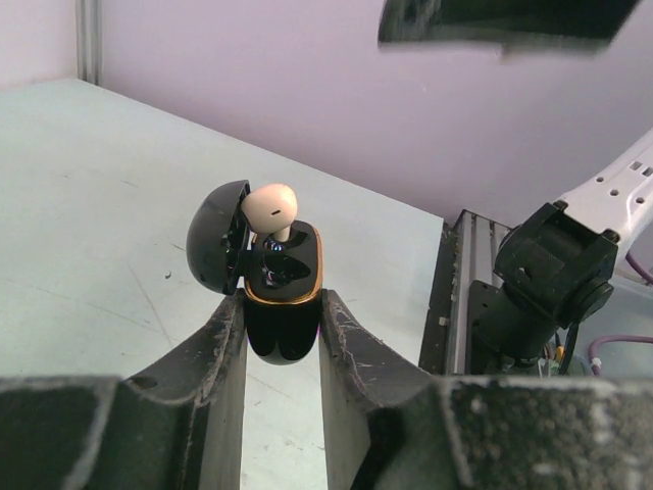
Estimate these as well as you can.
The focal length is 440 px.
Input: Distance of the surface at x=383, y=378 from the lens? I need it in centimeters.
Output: Around 7.9 centimeters.
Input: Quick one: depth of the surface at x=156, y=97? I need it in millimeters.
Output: Around 790 millimeters.
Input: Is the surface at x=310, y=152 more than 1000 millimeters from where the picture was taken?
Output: No.
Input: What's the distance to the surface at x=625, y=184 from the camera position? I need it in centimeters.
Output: Around 38.0 centimeters.
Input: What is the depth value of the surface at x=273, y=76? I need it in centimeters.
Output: Around 71.6 centimeters.
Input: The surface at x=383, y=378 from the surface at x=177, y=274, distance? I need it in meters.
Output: Around 0.378 meters.
